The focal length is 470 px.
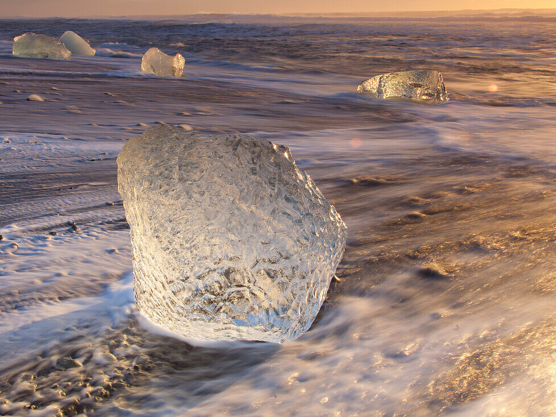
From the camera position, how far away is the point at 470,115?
6.16m

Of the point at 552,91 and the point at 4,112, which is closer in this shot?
the point at 4,112

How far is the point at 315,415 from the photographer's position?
1.27 meters

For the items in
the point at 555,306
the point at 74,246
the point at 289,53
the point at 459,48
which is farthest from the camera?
the point at 459,48

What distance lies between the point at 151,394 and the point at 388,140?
12.7 feet

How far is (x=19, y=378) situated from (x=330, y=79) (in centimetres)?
938

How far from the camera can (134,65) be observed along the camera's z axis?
11.3m

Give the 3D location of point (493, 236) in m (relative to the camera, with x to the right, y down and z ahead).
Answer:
(1.09, 0.14, 2.36)

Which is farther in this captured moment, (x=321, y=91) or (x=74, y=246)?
(x=321, y=91)

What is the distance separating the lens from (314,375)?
1.42 meters

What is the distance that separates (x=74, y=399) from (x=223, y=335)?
45cm

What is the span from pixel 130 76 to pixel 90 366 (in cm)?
825

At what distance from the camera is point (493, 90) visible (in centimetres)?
869

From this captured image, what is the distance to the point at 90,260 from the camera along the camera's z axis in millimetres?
1986

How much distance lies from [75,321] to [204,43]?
19346 millimetres

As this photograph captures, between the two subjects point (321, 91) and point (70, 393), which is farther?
point (321, 91)

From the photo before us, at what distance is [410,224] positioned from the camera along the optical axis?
2.55 m

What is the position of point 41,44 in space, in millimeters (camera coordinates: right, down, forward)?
(-5633, -3911, 11267)

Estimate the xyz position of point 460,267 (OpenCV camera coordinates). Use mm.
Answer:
(817, 262, 2078)

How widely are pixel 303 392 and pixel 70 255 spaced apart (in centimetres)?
120

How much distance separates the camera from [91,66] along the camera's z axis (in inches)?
401

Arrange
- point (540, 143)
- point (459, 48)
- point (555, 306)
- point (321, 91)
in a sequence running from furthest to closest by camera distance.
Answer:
point (459, 48) → point (321, 91) → point (540, 143) → point (555, 306)

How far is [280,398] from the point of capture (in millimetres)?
1345
